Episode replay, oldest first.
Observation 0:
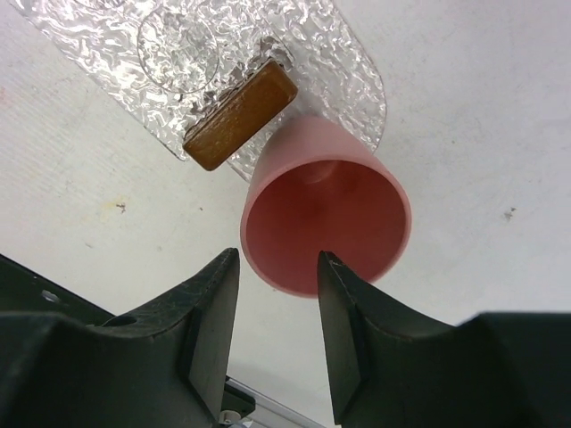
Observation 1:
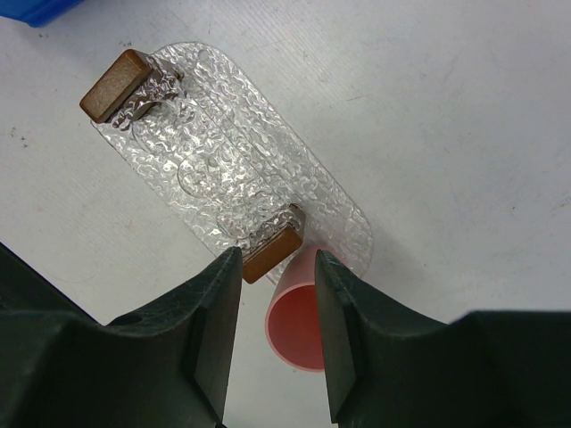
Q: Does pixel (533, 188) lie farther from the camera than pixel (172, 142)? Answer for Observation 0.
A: Yes
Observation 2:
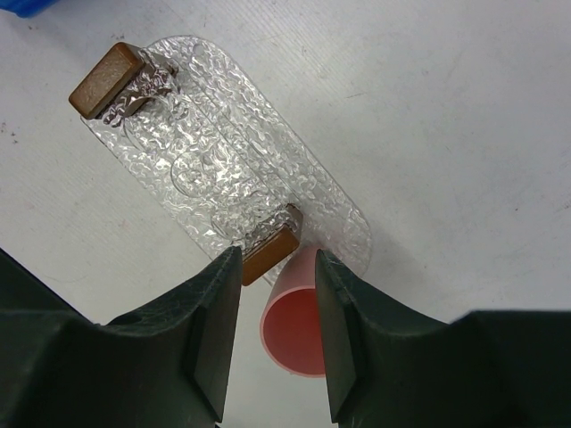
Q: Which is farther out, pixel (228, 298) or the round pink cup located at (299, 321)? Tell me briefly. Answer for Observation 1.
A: Farther: the round pink cup located at (299, 321)
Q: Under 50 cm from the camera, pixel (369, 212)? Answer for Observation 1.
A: Yes
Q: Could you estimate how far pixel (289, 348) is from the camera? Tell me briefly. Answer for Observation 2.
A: It's 27.5 cm away.
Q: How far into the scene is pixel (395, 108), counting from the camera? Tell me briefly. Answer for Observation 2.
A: It's about 30.7 cm away.
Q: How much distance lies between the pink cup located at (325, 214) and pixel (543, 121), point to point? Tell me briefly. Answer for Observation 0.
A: About 17.5 cm, straight-line.
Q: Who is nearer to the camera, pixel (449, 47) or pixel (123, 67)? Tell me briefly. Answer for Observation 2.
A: I'd say pixel (123, 67).
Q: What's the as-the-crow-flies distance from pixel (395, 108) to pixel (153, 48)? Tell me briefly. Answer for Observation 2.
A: I get 22.0 cm.
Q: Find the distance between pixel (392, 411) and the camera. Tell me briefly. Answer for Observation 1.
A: About 5.8 cm.
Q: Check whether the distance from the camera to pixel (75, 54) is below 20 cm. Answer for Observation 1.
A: No
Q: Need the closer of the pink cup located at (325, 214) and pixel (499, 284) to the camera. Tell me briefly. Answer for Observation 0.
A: Pretty sure it's the pink cup located at (325, 214).
